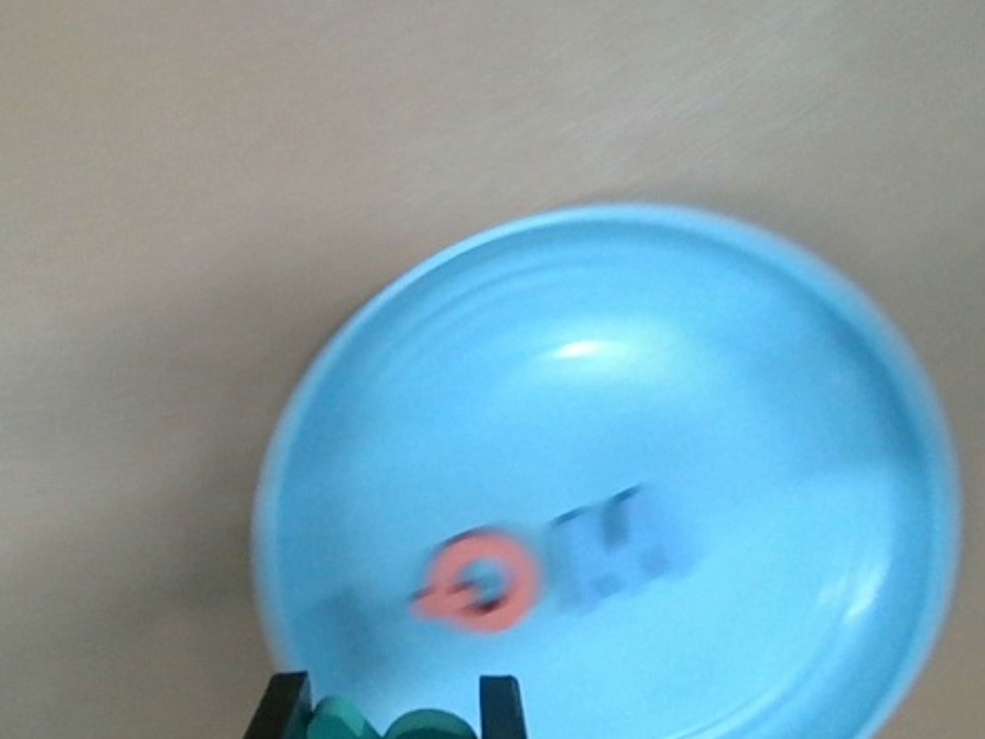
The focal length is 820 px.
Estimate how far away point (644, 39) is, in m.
0.234
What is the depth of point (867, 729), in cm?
24.3
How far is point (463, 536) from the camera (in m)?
0.257
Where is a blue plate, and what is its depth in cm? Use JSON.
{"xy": [620, 459], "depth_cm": 25.4}
